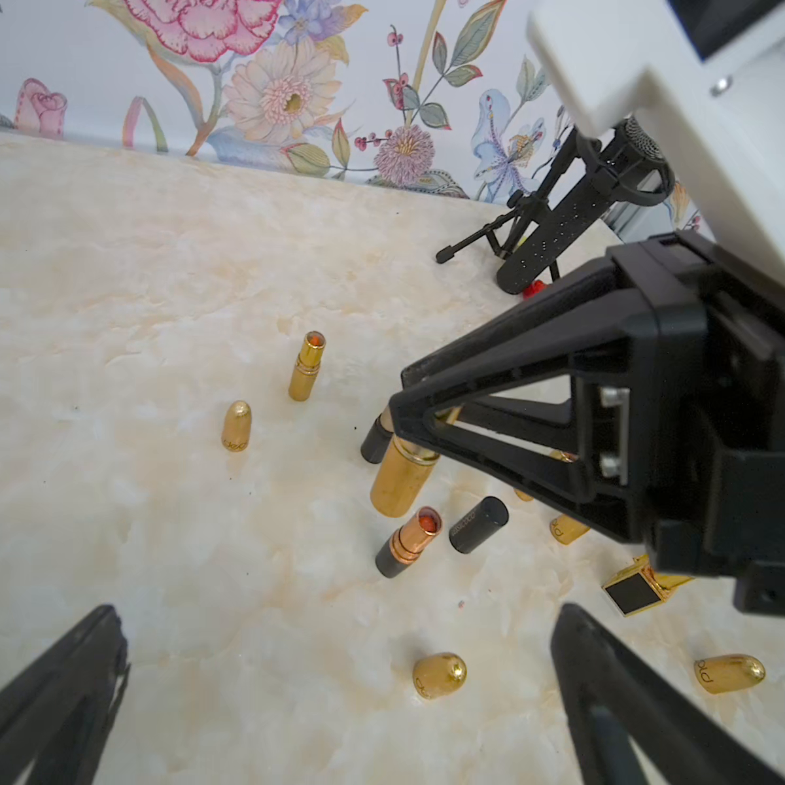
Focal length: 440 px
<question>How much further along its pointing direction must the tool tip go to reach the level of the glittery gold lipstick tube at (313, 347)? Give it in millimetres. Just the number.</question>
<answer>229</answer>
<question>Looking at the image, is the glittery gold lipstick tube at (313, 347) situated on the gripper's left or right?</question>
<answer>left</answer>
